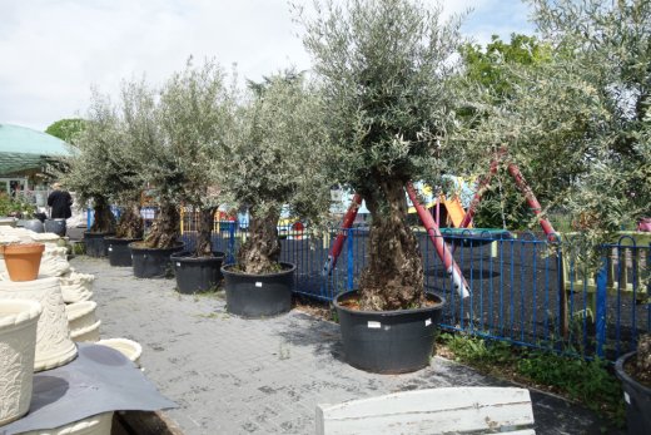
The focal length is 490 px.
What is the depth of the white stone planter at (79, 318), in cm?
329.2
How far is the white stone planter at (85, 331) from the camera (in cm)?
329.0
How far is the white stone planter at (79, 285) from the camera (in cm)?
374.8
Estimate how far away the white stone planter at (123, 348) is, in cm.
318.4
